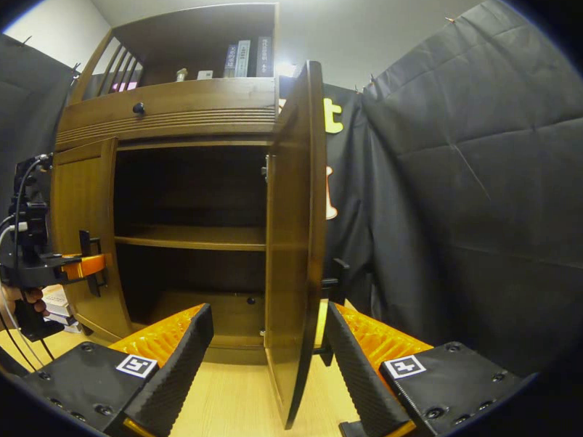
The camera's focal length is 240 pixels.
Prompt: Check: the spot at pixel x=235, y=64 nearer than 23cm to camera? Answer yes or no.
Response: no

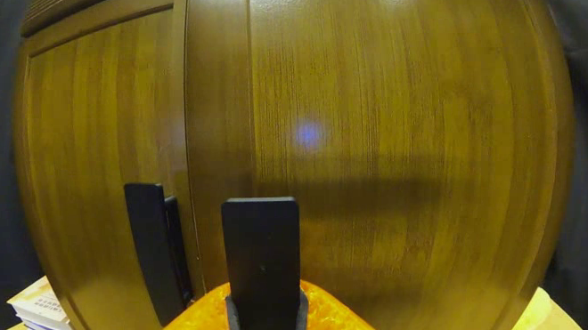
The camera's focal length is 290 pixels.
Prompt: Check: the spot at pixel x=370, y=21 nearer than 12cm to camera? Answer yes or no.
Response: no

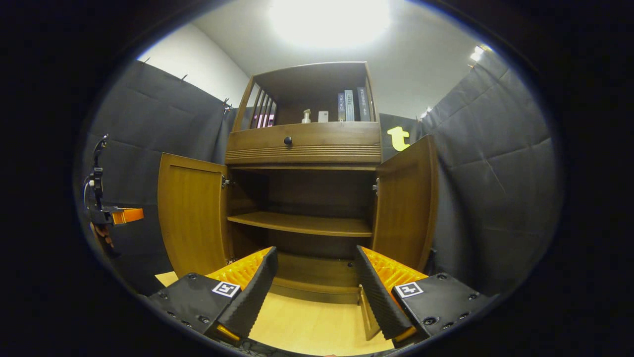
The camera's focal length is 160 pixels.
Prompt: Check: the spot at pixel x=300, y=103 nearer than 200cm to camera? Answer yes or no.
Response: yes

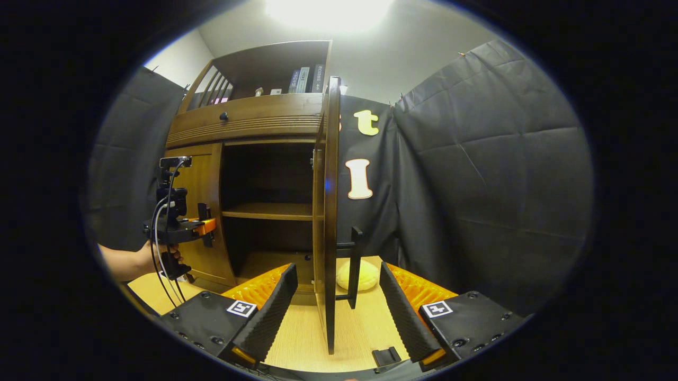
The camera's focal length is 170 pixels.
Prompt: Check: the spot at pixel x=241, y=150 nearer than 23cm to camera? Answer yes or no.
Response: no

